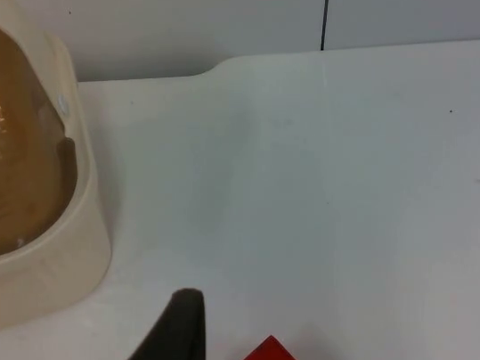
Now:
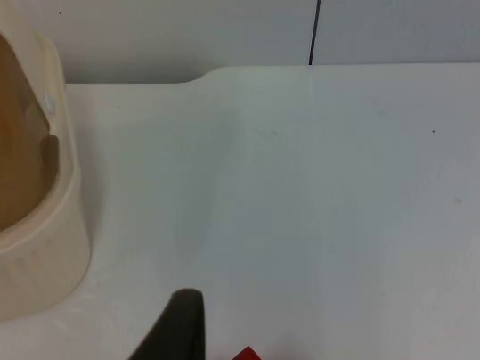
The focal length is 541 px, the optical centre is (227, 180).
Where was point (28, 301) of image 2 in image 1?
[53, 301]
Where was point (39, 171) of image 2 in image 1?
[56, 172]
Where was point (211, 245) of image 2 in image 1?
[230, 237]
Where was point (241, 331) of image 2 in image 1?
[265, 322]
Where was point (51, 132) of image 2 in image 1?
[66, 134]
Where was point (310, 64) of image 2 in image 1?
[322, 49]
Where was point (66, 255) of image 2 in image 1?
[87, 253]
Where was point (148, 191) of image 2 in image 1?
[165, 186]
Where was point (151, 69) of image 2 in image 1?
[162, 64]
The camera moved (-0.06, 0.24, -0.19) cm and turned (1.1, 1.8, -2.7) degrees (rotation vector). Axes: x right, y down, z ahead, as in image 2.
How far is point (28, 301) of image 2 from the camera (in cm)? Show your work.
Match in image 1: (53, 301)
Lens distortion: small
Corrected for the turn = (53, 301) rotated by (-1.1, -1.8, 2.7) degrees = (27, 304)
Parallax in y = 304 − 301 = 3 px, too small to triangulate
Estimated depth ≈ 46.3 cm
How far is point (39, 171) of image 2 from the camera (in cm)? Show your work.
Match in image 1: (56, 172)
Lens distortion: small
Corrected for the turn = (56, 172) rotated by (-1.1, -1.8, 2.7) degrees = (37, 174)
Parallax in y = 174 − 171 = 3 px, too small to triangulate
Estimated depth ≈ 40.3 cm
